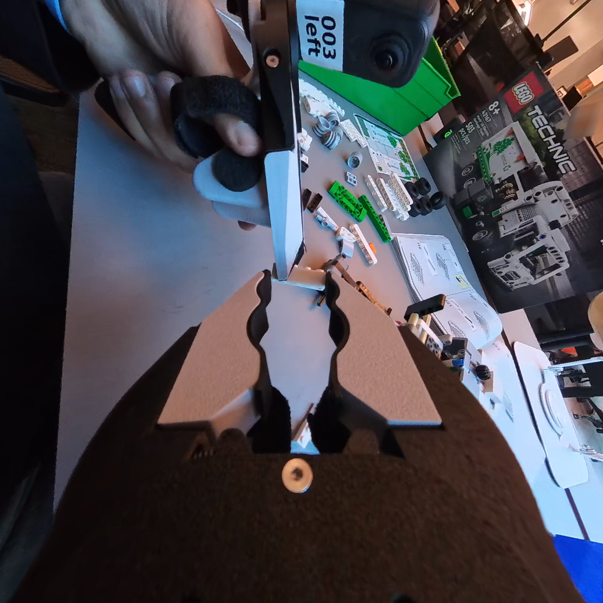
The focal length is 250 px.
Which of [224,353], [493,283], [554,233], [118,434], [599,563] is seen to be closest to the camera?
[118,434]

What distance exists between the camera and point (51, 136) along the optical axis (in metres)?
0.765

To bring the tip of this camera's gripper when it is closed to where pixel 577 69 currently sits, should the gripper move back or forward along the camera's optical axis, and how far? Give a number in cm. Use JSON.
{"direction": "forward", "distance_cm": 435.1}

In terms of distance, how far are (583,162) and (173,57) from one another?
1.756 ft

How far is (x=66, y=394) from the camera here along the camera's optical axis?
0.128 m

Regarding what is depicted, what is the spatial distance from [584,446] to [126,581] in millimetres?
674

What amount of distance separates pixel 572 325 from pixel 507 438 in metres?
1.120

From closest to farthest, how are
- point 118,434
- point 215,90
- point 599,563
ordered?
point 118,434, point 215,90, point 599,563

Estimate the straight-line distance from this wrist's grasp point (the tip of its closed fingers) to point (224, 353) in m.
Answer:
0.081

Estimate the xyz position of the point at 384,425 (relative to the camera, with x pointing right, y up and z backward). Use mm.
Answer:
(21, -31, -63)

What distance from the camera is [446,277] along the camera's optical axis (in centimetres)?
39.9

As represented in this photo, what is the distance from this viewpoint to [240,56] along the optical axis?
0.140m

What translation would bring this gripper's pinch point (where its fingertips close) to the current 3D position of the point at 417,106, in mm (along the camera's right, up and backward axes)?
(206, 328, -294)

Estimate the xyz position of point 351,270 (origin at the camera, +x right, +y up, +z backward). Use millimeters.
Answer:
(57, 35, -285)

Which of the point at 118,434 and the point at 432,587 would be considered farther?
the point at 118,434

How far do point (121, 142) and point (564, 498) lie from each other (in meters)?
0.694

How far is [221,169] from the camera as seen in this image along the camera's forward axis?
0.445 ft

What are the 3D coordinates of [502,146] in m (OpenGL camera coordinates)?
(0.343, 0.264, -0.431)

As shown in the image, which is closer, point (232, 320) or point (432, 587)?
point (432, 587)

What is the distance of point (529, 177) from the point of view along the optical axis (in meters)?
0.412

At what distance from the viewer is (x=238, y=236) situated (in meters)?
0.217

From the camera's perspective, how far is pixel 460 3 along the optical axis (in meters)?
3.116

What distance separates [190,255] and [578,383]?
2.870 metres

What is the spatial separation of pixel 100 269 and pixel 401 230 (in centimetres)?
36.5

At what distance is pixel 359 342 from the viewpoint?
0.283 feet

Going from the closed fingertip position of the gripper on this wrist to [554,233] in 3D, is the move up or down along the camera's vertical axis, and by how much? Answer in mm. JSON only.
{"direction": "up", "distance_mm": 92}

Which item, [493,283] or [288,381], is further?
[493,283]
